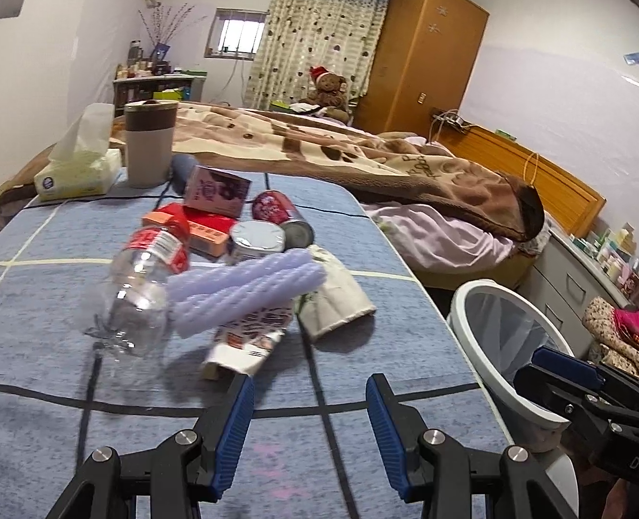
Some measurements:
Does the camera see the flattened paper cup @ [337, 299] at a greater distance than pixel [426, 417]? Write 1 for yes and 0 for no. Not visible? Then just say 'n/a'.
1.
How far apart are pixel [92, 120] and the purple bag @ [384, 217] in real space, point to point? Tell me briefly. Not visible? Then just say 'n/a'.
n/a
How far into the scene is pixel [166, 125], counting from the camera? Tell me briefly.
The depth at pixel [166, 125] is 36.4cm.
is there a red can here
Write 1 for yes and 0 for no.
1
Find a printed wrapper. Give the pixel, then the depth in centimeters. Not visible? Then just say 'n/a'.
[248, 340], 18.1cm
